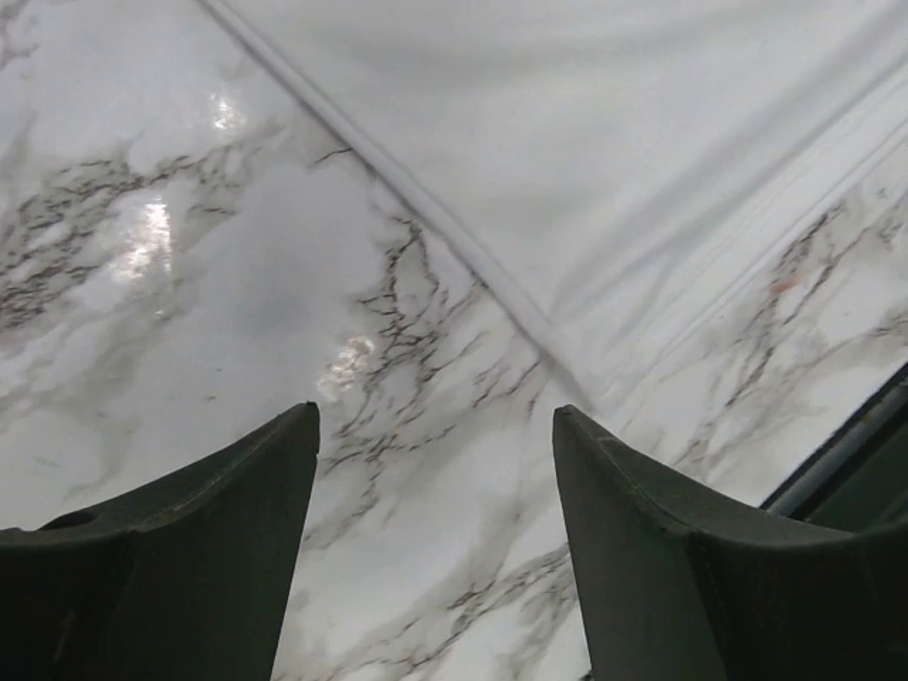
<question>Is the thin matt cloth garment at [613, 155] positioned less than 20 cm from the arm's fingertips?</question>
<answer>Yes</answer>
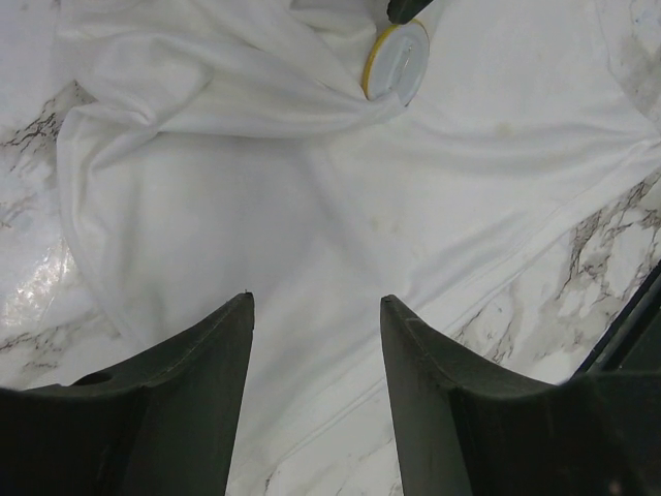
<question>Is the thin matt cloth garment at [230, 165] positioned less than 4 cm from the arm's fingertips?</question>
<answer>No</answer>
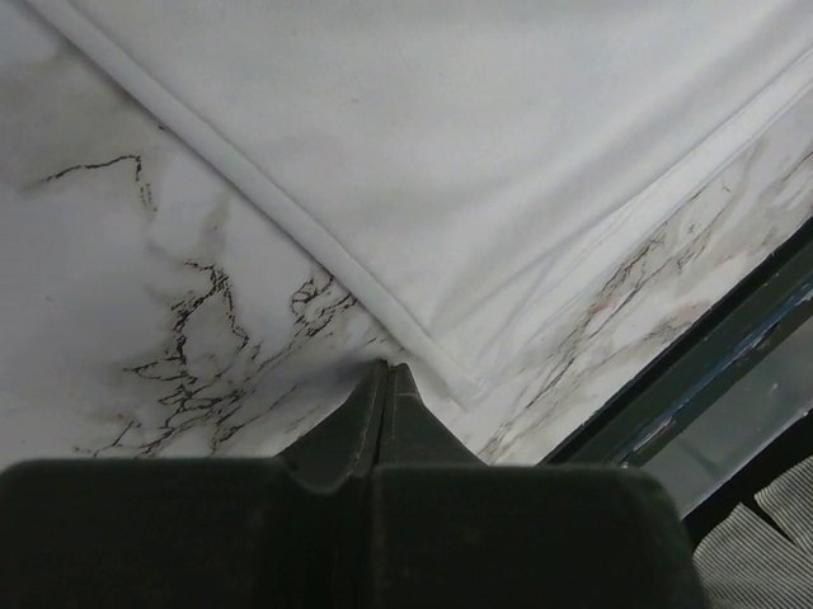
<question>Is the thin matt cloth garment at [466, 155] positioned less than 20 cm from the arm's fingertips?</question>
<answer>Yes</answer>
